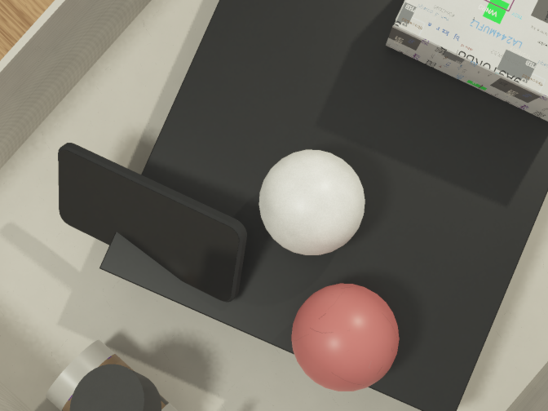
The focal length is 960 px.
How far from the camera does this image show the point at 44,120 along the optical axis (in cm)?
71.7

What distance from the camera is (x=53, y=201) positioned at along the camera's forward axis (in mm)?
711

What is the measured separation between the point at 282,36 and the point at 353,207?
0.141m

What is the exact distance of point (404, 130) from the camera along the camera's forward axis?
2.109ft

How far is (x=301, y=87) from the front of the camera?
0.650 meters

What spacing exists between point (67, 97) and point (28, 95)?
5.8 cm

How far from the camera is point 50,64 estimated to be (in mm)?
655

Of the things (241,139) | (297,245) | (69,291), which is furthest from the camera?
(69,291)

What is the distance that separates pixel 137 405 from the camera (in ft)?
1.977

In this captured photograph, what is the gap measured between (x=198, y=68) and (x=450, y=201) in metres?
0.192

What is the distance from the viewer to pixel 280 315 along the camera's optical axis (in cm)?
63.6

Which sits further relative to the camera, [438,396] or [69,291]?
[69,291]

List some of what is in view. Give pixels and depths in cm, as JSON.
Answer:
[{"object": "phone", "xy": [152, 221], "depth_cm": 62.5}, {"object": "ball", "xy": [345, 338], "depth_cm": 56.7}, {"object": "box", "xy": [514, 48], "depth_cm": 56.4}]

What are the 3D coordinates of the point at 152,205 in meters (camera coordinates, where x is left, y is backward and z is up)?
(0.077, -0.616, 0.000)

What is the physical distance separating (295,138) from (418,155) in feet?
0.272

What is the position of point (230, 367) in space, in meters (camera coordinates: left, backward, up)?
(0.031, -0.692, -0.116)

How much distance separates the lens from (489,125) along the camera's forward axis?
0.639 meters
